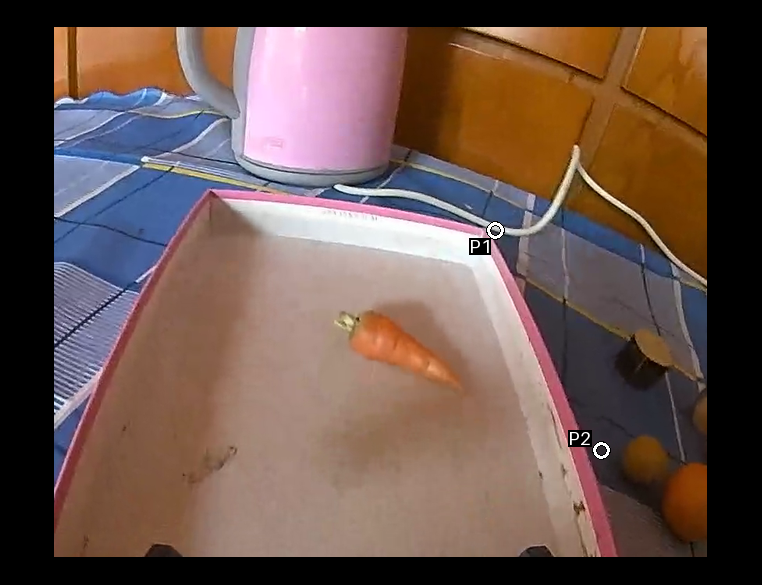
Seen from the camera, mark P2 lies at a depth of 22.4 centimetres.
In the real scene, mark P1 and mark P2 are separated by 22.5 centimetres, point to point.
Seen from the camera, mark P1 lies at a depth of 40.5 centimetres.
